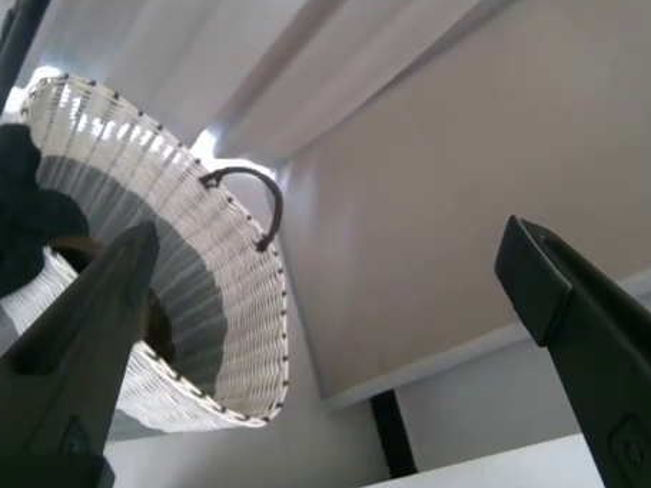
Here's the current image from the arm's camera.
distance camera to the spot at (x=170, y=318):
33.7 in
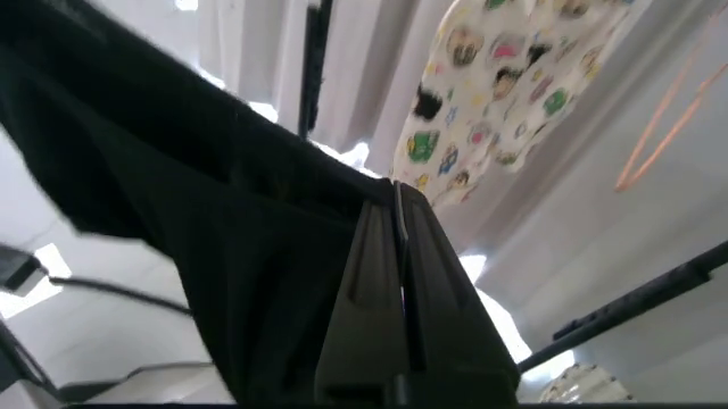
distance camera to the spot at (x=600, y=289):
37.0 in
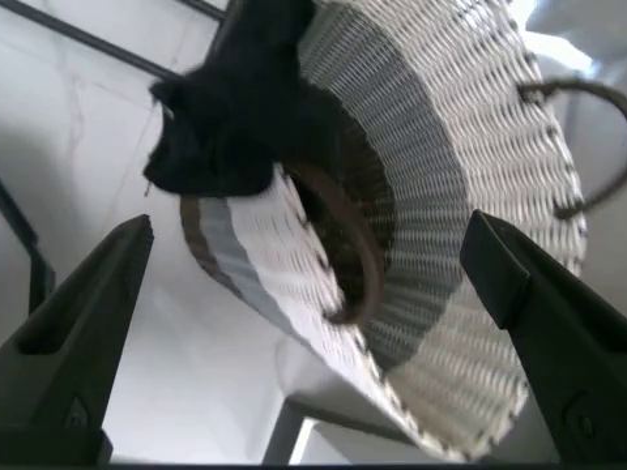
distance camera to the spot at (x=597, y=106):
42.6 in
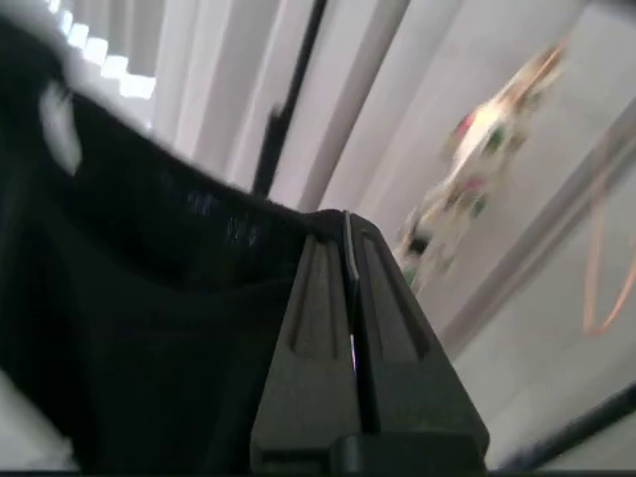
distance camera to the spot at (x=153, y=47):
74.3 in
